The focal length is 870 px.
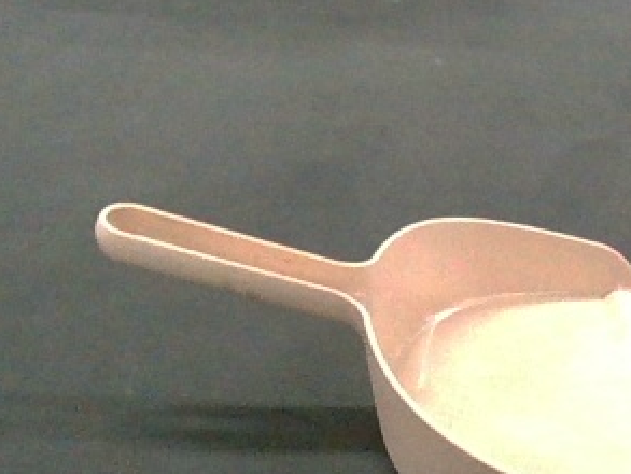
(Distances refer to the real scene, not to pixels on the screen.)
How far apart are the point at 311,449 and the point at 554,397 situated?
12.2cm

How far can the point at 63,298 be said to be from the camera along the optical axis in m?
0.53

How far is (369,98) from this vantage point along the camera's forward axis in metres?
0.89

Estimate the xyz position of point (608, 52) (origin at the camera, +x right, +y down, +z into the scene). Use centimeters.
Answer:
(35.6, -22.6, 103.0)

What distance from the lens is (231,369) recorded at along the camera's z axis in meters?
0.46

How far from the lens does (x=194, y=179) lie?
0.71 meters

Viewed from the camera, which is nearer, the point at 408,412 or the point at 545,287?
the point at 408,412

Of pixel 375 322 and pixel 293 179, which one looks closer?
pixel 375 322

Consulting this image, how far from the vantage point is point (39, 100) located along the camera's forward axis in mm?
917

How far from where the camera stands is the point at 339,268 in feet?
1.37

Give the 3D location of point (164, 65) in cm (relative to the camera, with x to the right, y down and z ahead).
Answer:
(-16.9, -19.5, 102.6)

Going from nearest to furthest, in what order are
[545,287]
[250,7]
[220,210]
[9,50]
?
1. [545,287]
2. [220,210]
3. [9,50]
4. [250,7]

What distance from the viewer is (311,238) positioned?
59.8cm

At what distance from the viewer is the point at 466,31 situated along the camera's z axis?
115.5cm

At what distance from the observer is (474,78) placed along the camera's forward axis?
94.9 cm

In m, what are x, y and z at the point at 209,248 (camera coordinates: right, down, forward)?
(-0.050, 0.006, 0.428)

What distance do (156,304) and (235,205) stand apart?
0.502 feet

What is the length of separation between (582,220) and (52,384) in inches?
14.65

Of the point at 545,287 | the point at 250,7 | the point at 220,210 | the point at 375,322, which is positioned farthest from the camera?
the point at 250,7

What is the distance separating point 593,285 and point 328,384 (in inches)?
7.10

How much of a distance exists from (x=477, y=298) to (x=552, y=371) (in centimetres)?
7.4

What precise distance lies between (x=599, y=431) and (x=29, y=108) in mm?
682

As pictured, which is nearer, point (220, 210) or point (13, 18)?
point (220, 210)
